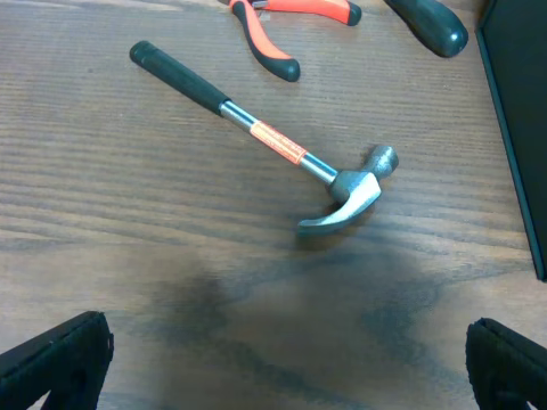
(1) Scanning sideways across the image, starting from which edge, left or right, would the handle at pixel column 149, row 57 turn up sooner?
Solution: Left
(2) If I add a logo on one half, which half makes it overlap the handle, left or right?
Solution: Left
